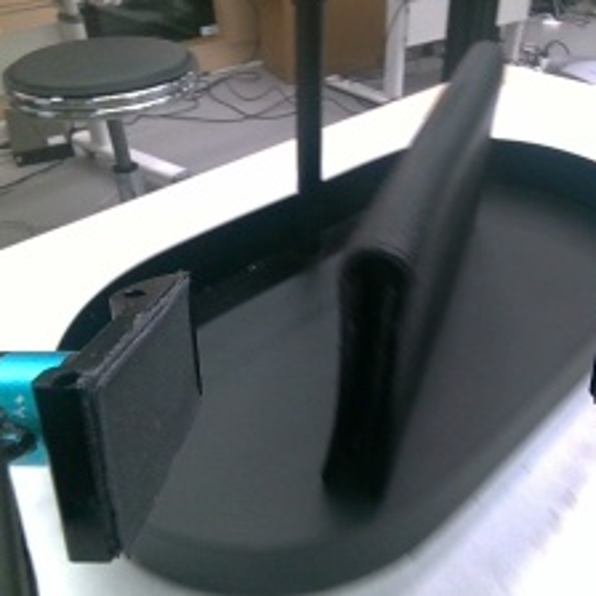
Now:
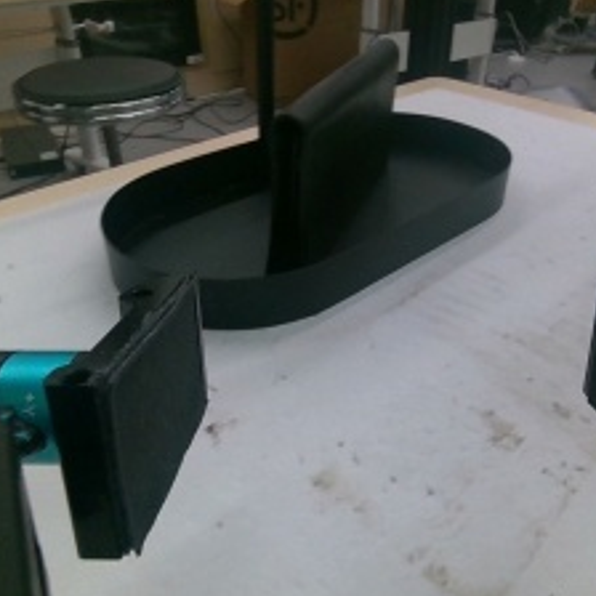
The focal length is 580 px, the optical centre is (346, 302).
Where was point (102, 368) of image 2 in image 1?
on the gripper
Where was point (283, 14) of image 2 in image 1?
out of view
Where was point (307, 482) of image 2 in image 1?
out of view
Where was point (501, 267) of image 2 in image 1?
out of view
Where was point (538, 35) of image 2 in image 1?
out of view
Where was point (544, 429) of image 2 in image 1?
out of view
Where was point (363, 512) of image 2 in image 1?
out of view
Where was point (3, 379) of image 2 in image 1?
on the gripper
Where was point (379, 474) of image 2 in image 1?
out of view
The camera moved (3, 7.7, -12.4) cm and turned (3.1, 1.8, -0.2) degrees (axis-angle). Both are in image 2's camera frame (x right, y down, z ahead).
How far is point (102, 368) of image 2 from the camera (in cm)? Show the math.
In image 1: it moves with the camera, so can't triangulate
Estimated depth ≈ 7.1 cm
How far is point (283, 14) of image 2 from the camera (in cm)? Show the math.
In image 1: out of view, so can't triangulate
Estimated depth ≈ 242.6 cm
